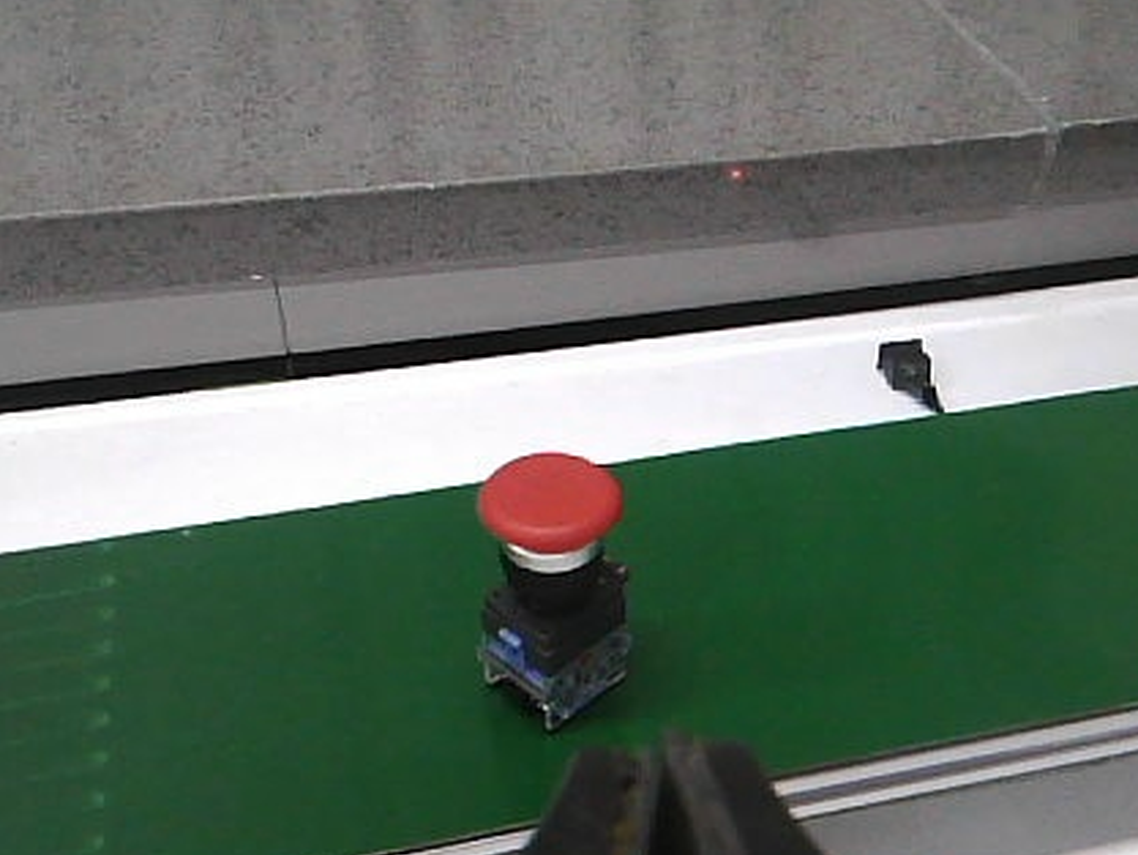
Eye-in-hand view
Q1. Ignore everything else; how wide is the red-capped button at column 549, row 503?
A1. The width of the red-capped button at column 549, row 503 is 0.037m.

